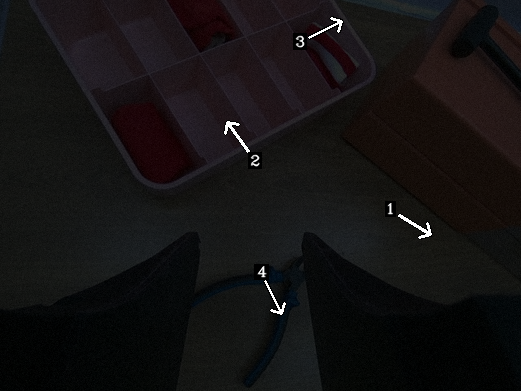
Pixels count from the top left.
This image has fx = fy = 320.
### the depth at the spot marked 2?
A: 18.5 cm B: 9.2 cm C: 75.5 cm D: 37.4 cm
D

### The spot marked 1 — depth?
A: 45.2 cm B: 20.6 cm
A

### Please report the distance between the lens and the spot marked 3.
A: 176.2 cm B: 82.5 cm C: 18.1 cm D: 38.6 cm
D

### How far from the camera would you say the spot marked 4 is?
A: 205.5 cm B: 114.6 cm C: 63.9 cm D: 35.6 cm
D

